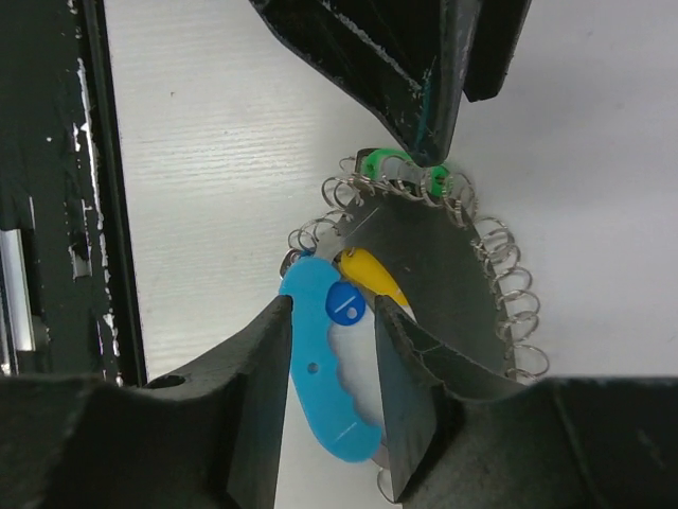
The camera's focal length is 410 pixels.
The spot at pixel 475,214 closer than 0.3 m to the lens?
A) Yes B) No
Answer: A
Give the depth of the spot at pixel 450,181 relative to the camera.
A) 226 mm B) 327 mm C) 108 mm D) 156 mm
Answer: A
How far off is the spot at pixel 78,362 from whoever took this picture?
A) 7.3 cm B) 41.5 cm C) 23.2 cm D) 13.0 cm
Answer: C
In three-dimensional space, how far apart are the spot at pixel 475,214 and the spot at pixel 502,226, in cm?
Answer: 1.6 cm
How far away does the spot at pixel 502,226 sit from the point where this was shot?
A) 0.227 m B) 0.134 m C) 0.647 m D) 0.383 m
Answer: A
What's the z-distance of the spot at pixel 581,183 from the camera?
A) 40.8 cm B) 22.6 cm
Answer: B
